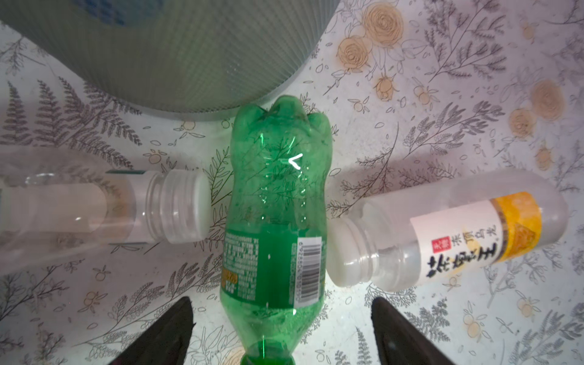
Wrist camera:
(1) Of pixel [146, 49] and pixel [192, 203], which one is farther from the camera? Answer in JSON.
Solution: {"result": "pixel [192, 203]"}
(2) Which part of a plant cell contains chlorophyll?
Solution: The chloroplast
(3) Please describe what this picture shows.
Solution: Several plastic containers and a mesh-sided object rest on a surface with a floral pattern, with dark gripper fingertips visible at the lower edge.
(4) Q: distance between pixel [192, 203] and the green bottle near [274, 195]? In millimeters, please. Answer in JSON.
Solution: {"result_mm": 44}
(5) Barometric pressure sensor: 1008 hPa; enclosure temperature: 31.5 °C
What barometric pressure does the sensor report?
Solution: The sensor reports a barometric pressure of 1008 hPa.
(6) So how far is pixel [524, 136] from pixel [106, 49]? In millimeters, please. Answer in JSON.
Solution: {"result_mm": 322}
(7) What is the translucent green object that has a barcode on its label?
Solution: It is a plastic bottle.
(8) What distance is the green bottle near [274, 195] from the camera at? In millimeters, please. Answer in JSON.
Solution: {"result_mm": 103}
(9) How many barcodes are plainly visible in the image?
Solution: One barcode is plainly visible.
